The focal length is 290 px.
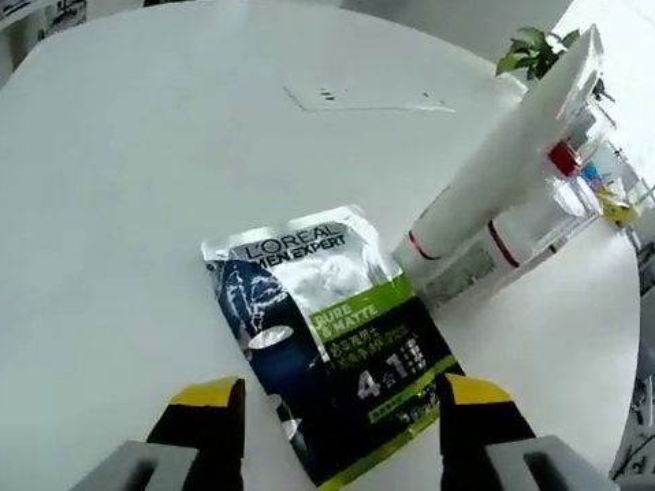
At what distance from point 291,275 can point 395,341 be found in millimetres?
72

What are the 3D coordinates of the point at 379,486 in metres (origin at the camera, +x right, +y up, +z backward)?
(0.027, -0.133, -0.117)

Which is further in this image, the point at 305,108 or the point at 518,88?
the point at 518,88

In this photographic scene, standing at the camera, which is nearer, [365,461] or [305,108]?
[365,461]

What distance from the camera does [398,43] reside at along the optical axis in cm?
58.9

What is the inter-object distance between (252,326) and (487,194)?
0.435 ft

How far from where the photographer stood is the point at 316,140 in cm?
25.1

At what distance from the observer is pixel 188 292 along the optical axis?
0.488ft

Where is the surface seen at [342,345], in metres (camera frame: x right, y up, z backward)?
(0.008, -0.055, -0.152)

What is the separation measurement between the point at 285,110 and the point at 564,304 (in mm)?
375

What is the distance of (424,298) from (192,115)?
24.7 cm

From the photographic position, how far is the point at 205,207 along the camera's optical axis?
18.1cm

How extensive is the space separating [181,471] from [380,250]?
172 millimetres

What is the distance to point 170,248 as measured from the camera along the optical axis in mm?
158

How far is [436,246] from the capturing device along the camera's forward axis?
5.90 inches

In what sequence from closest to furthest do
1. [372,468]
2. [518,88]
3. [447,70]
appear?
[372,468] → [447,70] → [518,88]

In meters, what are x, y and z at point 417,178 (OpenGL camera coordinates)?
(0.087, 0.065, -0.266)

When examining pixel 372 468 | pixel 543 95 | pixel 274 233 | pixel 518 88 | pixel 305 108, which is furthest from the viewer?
pixel 518 88

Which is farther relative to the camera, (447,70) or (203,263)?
(447,70)

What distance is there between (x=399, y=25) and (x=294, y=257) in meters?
1.05

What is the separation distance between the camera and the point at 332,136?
0.26 metres

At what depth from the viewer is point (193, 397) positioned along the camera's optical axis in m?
0.08

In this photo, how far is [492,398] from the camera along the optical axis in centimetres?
7.0
